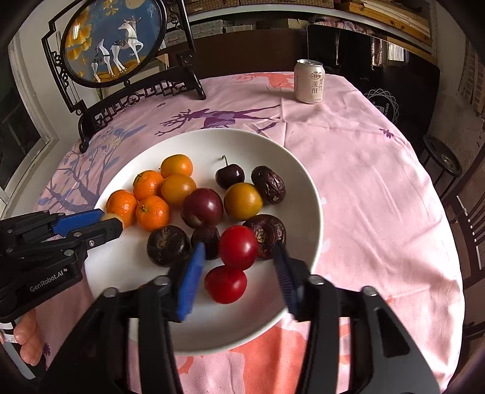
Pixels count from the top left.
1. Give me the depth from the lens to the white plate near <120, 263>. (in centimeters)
16.4 cm
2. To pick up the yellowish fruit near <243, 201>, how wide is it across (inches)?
1.3 in
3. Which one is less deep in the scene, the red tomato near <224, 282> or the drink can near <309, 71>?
the red tomato
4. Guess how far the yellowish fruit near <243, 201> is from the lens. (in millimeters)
158 mm
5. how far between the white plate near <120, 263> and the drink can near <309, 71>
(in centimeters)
42.3 cm
